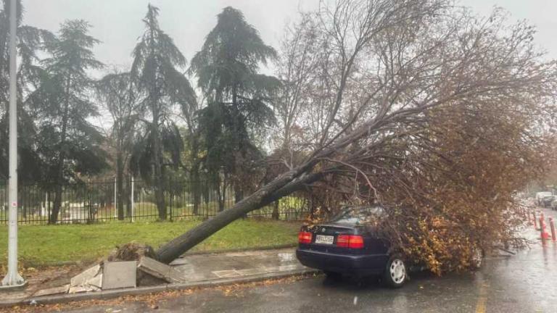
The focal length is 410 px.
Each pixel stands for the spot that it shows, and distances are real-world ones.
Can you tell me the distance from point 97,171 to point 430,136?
17201 mm

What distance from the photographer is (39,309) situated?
618cm

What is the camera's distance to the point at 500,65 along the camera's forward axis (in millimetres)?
8203

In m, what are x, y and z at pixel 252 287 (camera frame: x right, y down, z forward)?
(-0.47, 2.33, 7.37)

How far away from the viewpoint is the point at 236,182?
14.4 meters

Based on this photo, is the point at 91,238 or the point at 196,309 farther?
the point at 91,238

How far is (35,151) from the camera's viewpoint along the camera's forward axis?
18281 millimetres

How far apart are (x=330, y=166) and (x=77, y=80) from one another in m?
15.6

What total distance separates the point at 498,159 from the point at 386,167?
6.52 ft

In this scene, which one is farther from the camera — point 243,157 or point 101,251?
point 243,157

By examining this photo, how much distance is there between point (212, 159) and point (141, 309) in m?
11.3

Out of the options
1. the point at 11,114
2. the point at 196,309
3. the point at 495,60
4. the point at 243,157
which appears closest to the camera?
the point at 196,309

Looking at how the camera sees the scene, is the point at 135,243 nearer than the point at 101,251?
Yes

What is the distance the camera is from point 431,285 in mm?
7207

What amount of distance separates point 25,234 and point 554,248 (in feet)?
49.3

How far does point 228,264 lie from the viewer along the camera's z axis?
29.3 feet

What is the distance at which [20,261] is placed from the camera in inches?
334

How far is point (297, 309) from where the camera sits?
5828 millimetres

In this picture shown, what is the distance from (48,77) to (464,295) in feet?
59.9

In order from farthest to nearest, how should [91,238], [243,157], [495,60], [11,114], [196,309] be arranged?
[243,157] → [91,238] → [495,60] → [11,114] → [196,309]

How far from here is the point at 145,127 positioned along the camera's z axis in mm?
19438

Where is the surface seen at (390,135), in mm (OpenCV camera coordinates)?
(2351, -434, 8688)

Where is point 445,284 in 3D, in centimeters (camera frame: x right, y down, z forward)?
(295, 226, 731)
